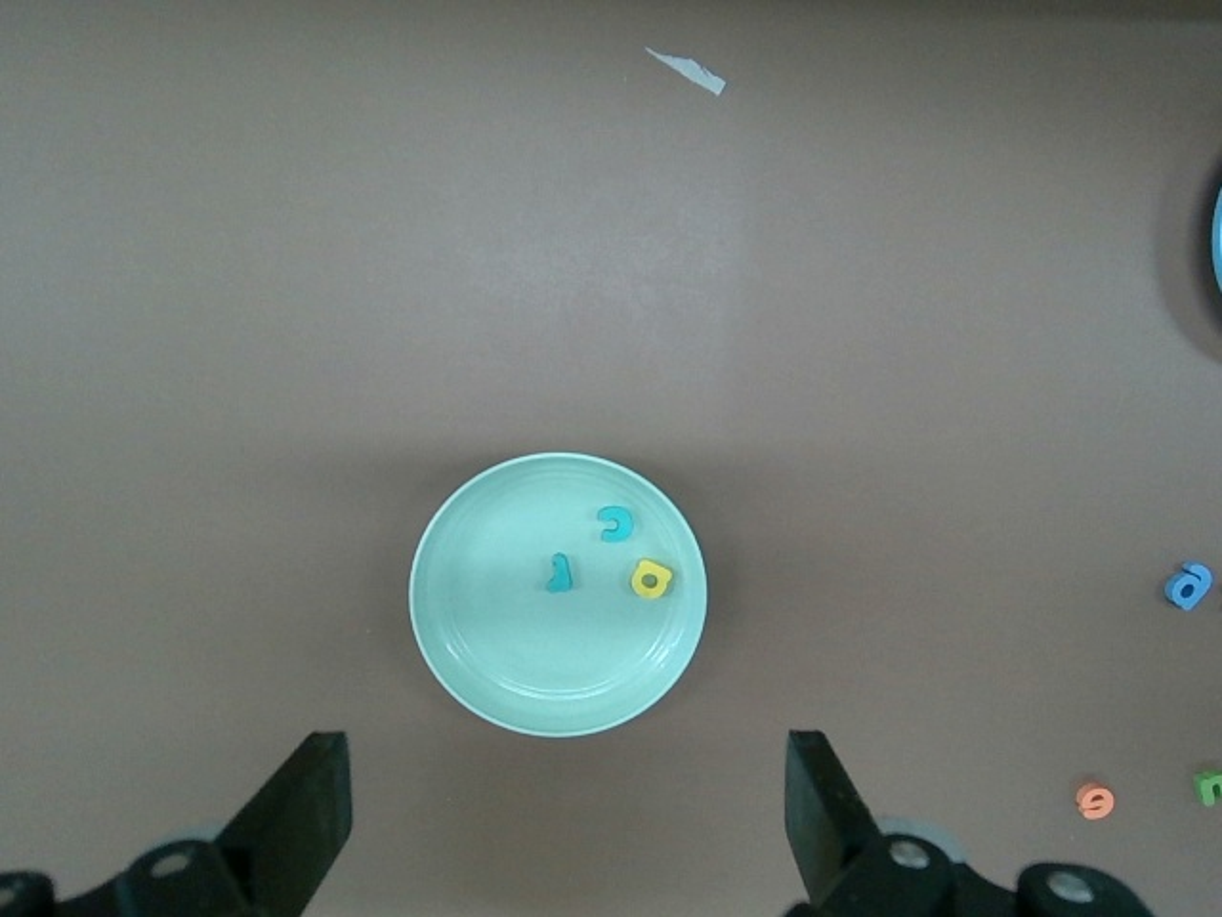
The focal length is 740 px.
1. Edge to edge, how wide is the green plate?
That'd be about 195 mm.
